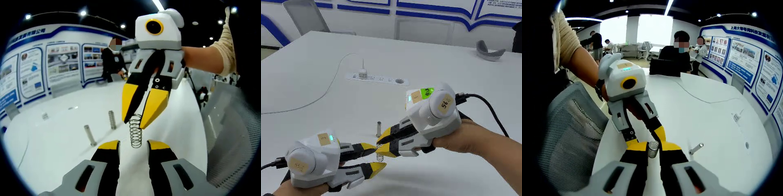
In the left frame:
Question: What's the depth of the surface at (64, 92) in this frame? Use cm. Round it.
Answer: 80

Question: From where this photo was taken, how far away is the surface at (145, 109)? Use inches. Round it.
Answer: 4

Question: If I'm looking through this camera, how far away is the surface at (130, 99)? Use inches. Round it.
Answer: 4

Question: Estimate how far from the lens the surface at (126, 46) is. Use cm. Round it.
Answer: 241

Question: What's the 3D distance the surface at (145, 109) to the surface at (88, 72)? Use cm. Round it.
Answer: 243

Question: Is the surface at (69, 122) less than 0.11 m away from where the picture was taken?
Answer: no

